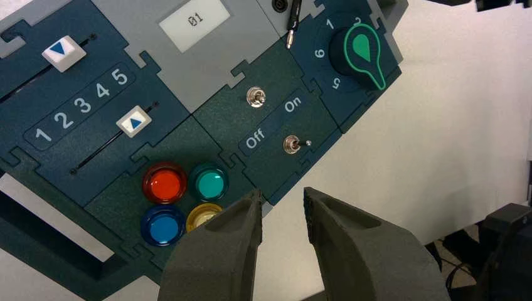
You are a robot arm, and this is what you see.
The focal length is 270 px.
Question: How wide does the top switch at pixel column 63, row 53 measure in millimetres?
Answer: About 19mm.

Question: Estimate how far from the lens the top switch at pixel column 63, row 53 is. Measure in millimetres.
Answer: About 164mm.

